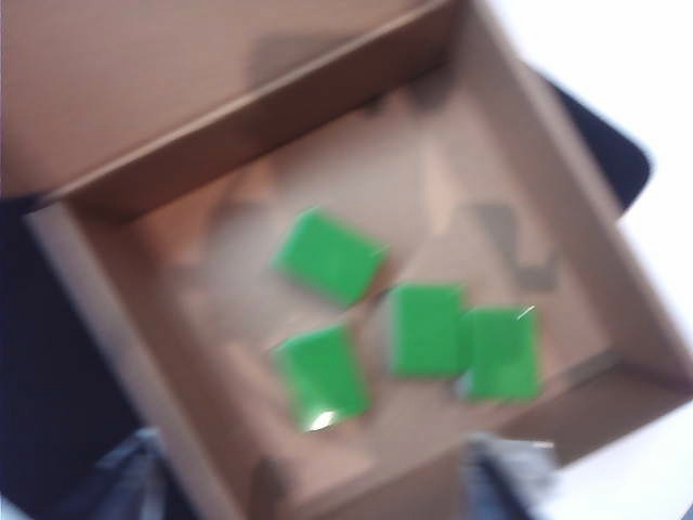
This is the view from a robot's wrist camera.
- the brown paper box @ (99, 282) distance along gripper axis (inches): 4.0
- the brown paper box @ (99, 282) lateral side: left
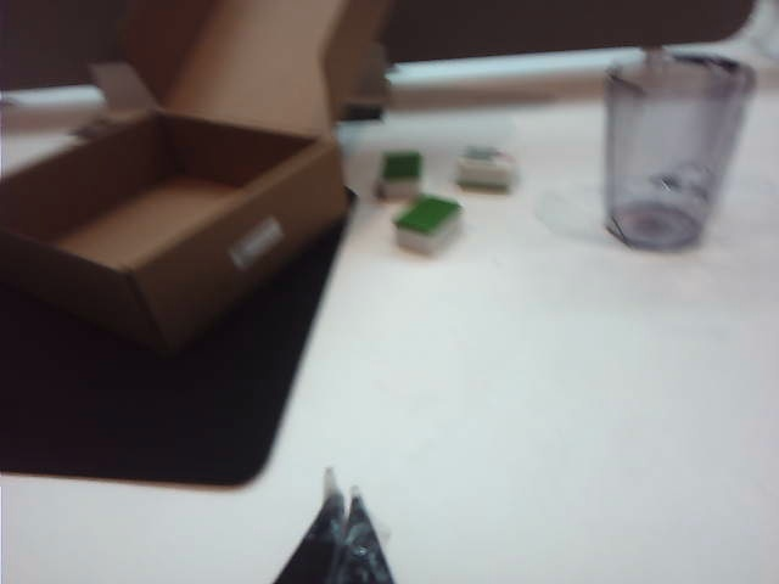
- the cup @ (672, 149) distance along gripper axis (inches): 10.1
- the cup @ (672, 149) lateral side: right
